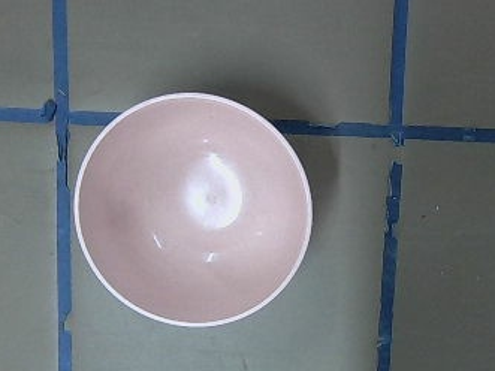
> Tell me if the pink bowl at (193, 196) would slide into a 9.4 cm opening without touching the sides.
No
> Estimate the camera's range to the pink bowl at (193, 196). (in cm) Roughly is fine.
50 cm
